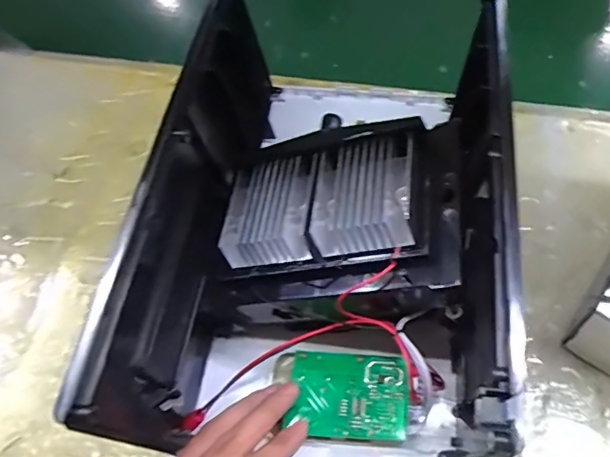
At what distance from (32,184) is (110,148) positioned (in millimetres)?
72

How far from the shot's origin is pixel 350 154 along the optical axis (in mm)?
333

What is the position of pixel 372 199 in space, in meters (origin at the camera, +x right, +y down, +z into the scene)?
(0.044, -0.018, 0.310)

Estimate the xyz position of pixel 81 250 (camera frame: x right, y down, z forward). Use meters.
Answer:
(-0.179, 0.017, 0.459)

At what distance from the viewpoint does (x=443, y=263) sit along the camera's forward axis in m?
0.281

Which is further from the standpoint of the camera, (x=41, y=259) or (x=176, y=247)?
(x=41, y=259)

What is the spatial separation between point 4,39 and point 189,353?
1.480ft

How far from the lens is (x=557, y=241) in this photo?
0.402m

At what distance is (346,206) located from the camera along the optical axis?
0.318 metres

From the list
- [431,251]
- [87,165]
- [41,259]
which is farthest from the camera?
[87,165]

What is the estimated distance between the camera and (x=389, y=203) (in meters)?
0.307

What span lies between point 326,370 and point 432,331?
0.086 meters

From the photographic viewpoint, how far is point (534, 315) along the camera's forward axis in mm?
371

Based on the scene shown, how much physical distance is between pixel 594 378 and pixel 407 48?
1.009 metres

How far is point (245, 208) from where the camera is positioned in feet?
1.204

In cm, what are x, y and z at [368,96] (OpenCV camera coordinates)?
(6.7, -13.4, 49.8)

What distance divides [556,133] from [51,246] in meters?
0.466

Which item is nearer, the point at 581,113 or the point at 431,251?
the point at 431,251

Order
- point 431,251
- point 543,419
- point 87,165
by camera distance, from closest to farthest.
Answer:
1. point 431,251
2. point 543,419
3. point 87,165

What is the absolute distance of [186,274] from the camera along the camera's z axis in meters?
0.361

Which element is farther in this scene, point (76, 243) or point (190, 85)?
point (76, 243)

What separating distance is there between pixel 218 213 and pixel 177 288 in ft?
0.207

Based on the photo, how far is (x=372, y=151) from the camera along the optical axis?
0.327 meters
